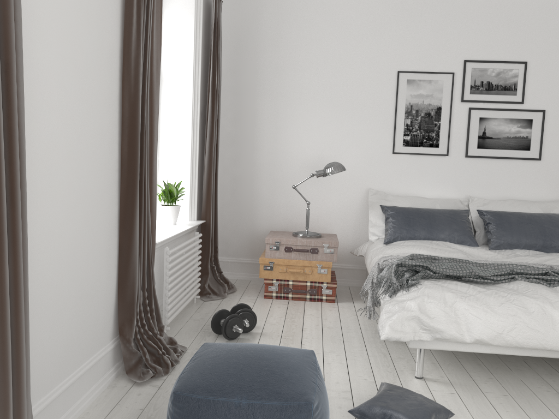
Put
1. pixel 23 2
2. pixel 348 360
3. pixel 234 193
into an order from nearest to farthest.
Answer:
pixel 23 2 < pixel 348 360 < pixel 234 193

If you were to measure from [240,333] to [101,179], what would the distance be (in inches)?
58.2

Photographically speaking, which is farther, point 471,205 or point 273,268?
point 471,205

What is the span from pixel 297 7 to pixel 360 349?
132 inches

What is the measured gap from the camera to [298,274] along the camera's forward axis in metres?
4.29

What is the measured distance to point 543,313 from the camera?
2.61m

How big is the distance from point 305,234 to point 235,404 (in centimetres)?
277

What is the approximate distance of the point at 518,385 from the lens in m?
2.76

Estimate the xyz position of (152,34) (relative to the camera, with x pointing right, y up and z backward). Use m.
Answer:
(-0.73, 1.00, -2.77)

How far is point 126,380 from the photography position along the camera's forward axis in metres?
2.60

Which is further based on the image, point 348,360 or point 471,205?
point 471,205

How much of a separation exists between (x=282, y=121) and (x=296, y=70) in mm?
527

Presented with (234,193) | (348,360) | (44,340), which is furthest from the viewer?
(234,193)

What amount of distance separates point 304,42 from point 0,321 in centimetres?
411

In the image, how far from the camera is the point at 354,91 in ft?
15.8

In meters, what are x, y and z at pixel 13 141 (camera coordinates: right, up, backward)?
(-0.77, 0.20, -1.40)

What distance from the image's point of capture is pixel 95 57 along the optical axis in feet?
7.39

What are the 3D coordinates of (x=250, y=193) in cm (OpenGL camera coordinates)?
(-30, 17, -498)

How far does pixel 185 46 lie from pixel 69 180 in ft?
7.82

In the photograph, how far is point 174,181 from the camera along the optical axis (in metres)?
4.19

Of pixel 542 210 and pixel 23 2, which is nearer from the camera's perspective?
pixel 23 2

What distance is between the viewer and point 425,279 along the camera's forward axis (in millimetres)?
3028

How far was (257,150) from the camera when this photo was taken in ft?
16.2
